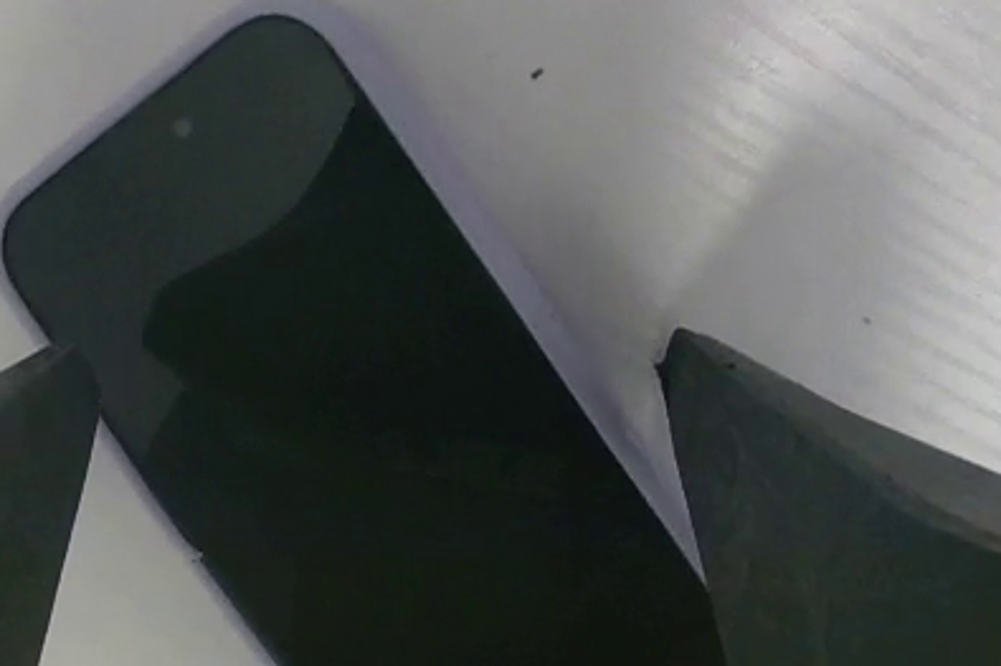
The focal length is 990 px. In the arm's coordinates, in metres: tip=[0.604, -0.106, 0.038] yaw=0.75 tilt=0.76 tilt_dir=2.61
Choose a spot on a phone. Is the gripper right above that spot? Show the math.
Phone: pixel (361, 459)
Going straight down, the gripper lands at: (390, 347)
Error right in the picture ~ -0.005 m
Error up in the picture ~ -0.020 m
Picture right, in the arm's axes = (cos(yaw), sin(yaw)) = (cos(0.75), sin(0.75)) = (0.732, 0.682)
Picture up, in the arm's axes = (-sin(yaw), cos(yaw)) = (-0.682, 0.732)
Move = error right * picture right + error up * picture up = -0.005 * (0.732, 0.682) + (-0.020) * (-0.682, 0.732) = (0.010, -0.018) m
Goal = tip + move = (0.604, -0.106) + (0.010, -0.018) = (0.614, -0.124) m
Distance to move = sqrt(0.010**2 + (-0.018)**2) = 0.021 m
Lined up (within 0.02 m)? 0.021 >= 0.02, so no
